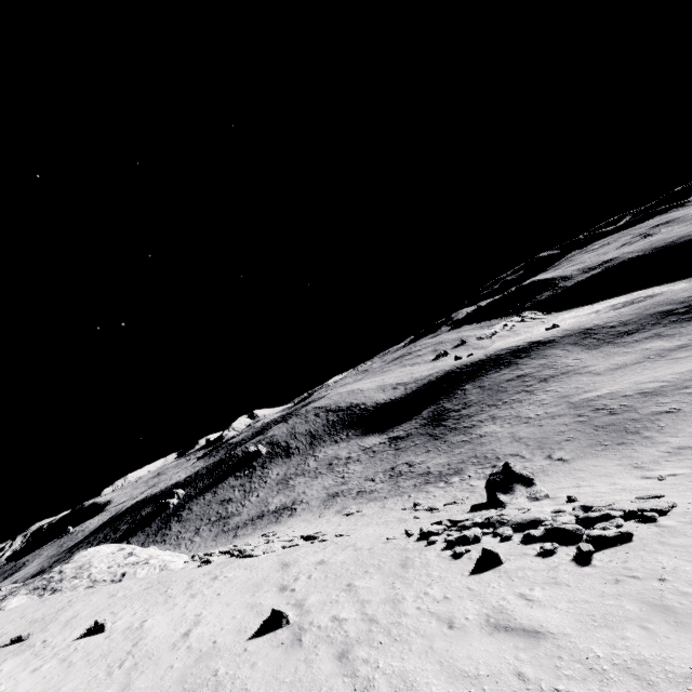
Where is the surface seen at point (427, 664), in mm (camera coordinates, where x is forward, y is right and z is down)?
(7055, 1664, 6493)

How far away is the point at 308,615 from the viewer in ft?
33.9

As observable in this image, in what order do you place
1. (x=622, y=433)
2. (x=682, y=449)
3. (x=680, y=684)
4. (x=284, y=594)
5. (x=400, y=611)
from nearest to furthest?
1. (x=680, y=684)
2. (x=400, y=611)
3. (x=284, y=594)
4. (x=682, y=449)
5. (x=622, y=433)

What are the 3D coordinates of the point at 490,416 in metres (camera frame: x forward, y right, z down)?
(45.69, 19.06, 9.35)

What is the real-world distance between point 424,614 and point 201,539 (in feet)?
208

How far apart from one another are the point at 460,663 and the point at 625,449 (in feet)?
75.2

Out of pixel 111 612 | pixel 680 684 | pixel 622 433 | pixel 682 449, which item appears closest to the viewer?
pixel 680 684

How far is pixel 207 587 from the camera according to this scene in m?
15.2

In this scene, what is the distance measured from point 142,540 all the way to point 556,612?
8609 cm

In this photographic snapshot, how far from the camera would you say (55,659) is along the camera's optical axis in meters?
11.3

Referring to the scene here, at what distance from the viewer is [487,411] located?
160 ft

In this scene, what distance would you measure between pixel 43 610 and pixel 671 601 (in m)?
24.5

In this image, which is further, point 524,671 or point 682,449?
point 682,449

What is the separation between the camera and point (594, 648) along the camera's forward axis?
6.41 metres

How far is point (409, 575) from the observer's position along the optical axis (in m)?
11.5

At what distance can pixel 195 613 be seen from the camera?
41.2 ft

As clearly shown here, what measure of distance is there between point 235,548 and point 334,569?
46.4ft

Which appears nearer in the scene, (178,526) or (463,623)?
(463,623)

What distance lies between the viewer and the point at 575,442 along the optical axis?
88.9 feet

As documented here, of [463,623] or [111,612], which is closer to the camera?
[463,623]

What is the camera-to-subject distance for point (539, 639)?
23.0 ft

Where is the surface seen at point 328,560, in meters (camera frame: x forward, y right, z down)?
(15.60, -0.80, 9.68)

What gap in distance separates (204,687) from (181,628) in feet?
14.3
